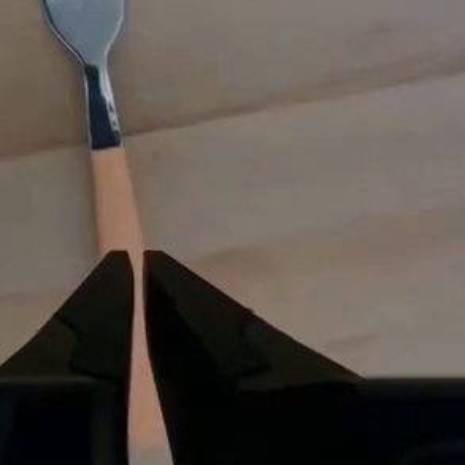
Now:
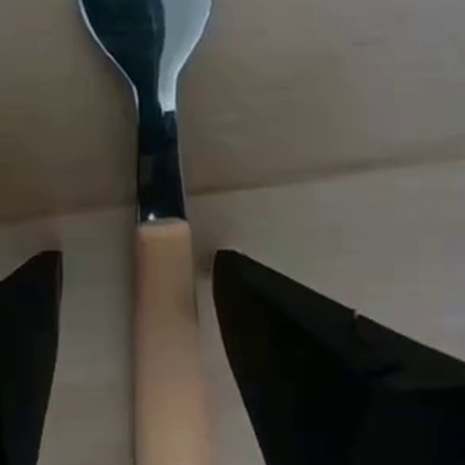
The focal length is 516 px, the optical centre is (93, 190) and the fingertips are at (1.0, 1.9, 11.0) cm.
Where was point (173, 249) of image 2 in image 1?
[115, 164]
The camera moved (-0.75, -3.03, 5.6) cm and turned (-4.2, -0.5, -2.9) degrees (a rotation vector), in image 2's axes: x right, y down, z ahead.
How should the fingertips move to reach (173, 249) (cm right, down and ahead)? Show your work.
Same point in image 1: (115, 164)
Lens distortion: small
Corrected for the turn = (115, 164) rotated by (4.2, 0.5, 2.9) degrees = (122, 127)
Disparity in y = 127 - 249 = -122 px
Pixels from centre = 127 - 190 = -63 px
Depth = (focal length · move down - pixels from centre · move ahead) / disparity = (516 · (-3.03) - (-63) · 5.6) / (-122) = (-1563.48 - (-352.8)) / (-122) = -1210.68 / (-122) = 9.9 cm
Right of the camera = (x - centre x) · depth / focal length = (173 - 93) · 9.9 / 516 = 1.5 cm
Down from the camera = (y - centre y) · depth / focal length = (249 - 190) · 9.9 / 516 = 1.1 cm
Offset = (right, down, depth) - fingertips = (1.5, 1.1, 9.9) - (1.0, 1.9, 11.0) = (0.5, -0.8, -1.1) cm
Is that point where the fingertips would close? maybe
